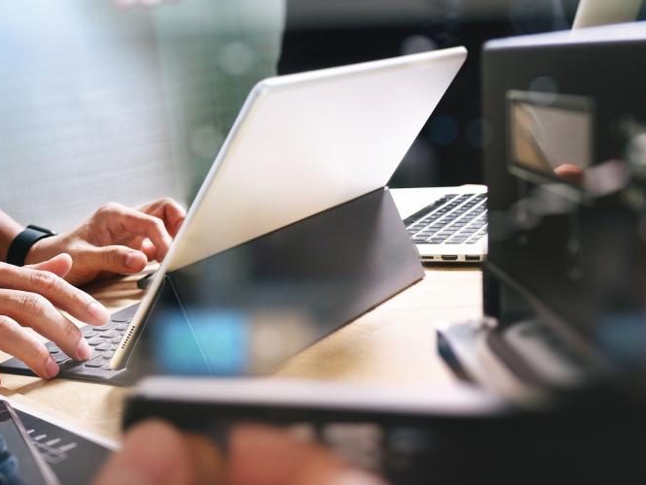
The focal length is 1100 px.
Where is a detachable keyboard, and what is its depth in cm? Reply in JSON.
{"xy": [98, 345], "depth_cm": 79.4}
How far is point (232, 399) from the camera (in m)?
0.387
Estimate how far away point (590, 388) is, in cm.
36.5
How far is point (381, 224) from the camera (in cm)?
79.8
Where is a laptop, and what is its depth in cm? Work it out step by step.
Position in the image: (285, 175)
Opposite edges: (22, 373), (461, 47)
Apparent span = √((461 − 22)² + (373 − 47)²) = 547 px
Physical span ≈ 33.5 cm
Depth = focal length × physical span / apparent span = 1100 × 33.5 / 547 = 67.4 cm
